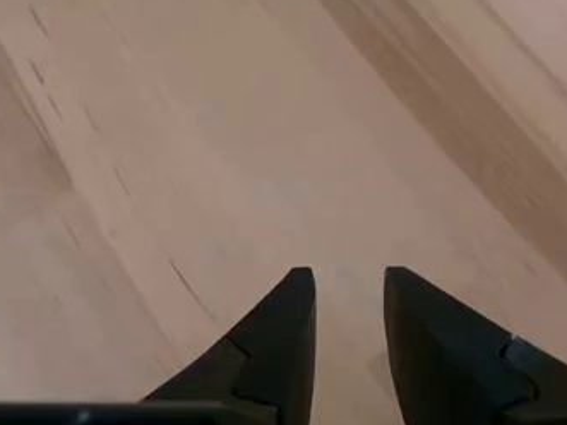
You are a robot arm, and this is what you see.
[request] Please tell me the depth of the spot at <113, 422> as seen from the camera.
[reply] 3.5 centimetres
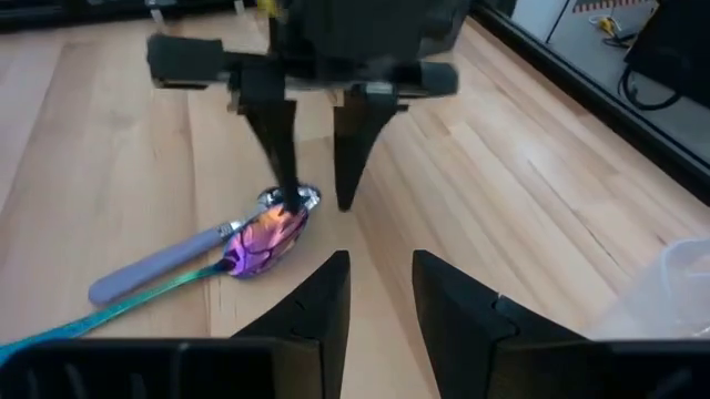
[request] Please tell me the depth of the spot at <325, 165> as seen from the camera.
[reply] 30.7 centimetres
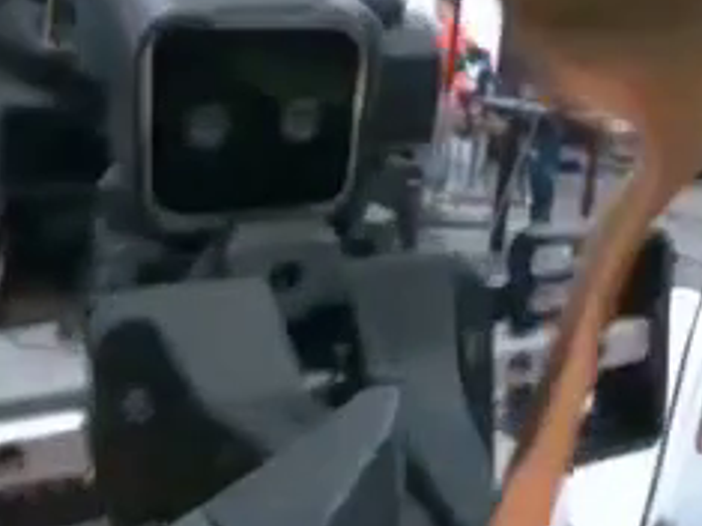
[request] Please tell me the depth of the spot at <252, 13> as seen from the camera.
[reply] 18.9 centimetres
